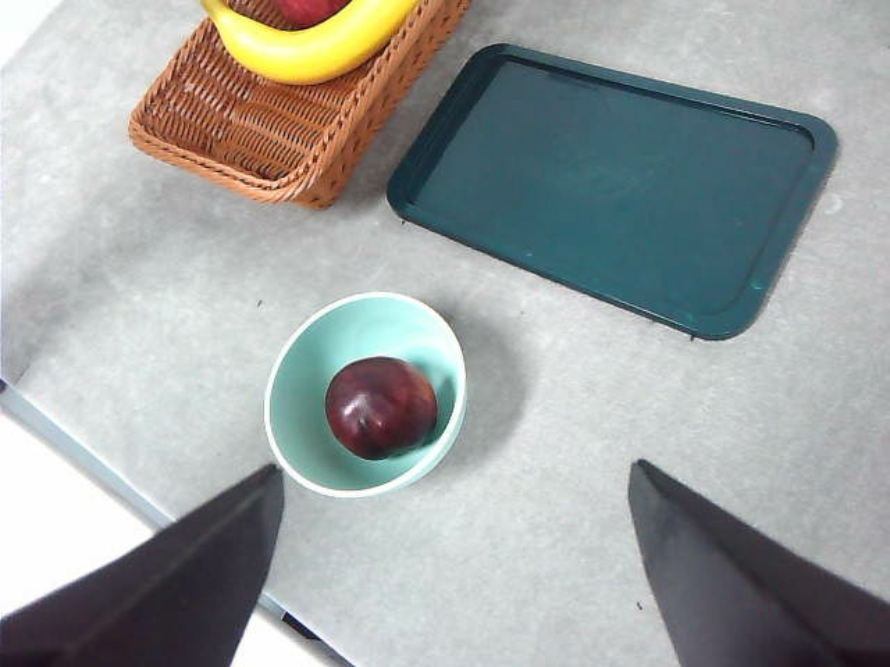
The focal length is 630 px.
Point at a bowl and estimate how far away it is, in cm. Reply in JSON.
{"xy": [299, 368], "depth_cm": 38.1}
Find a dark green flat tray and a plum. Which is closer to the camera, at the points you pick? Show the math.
Dark green flat tray: at (612, 181), depth ≈ 41.9 cm
Plum: at (381, 406), depth ≈ 34.0 cm
Depths: 34.0 < 41.9
Answer: plum
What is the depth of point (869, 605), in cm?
7.3
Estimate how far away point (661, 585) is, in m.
0.11
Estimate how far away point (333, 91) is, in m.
0.52
